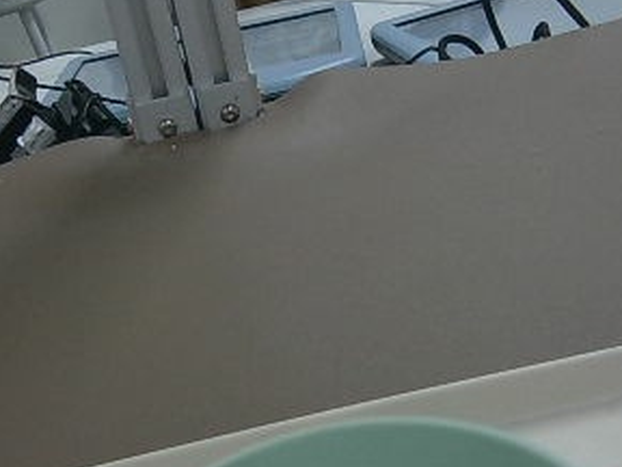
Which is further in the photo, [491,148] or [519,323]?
[491,148]

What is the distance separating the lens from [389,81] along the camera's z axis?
55.0cm

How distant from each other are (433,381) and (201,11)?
0.891ft

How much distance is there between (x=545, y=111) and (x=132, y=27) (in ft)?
0.674

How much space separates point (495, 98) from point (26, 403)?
0.920ft

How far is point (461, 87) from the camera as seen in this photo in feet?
1.712

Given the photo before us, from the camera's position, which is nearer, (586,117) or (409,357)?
(409,357)

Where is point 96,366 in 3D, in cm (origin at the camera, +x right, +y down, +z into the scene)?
(-7.4, 4.6, 34.4)

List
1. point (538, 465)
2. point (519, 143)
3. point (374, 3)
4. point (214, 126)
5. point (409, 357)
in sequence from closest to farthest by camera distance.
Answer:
point (538, 465) → point (409, 357) → point (519, 143) → point (214, 126) → point (374, 3)

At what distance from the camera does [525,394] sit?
0.277 m

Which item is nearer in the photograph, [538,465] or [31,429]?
[538,465]

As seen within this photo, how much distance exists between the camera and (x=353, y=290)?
0.357m

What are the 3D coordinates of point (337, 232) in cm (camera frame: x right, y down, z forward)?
(1.1, 0.0, 40.1)

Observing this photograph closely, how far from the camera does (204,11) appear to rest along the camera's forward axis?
0.505 meters

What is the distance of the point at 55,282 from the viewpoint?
407mm

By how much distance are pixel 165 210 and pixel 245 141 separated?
74 mm

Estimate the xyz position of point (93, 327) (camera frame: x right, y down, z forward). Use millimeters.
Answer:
(-80, 35, 367)

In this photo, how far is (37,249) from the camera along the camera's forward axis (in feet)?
1.438

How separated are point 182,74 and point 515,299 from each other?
9.69 inches

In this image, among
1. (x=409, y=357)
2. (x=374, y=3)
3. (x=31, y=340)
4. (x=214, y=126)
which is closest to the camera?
(x=409, y=357)

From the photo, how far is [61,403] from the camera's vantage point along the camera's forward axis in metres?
0.328

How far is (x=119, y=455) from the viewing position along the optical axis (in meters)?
0.297

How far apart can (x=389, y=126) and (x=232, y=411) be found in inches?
8.84
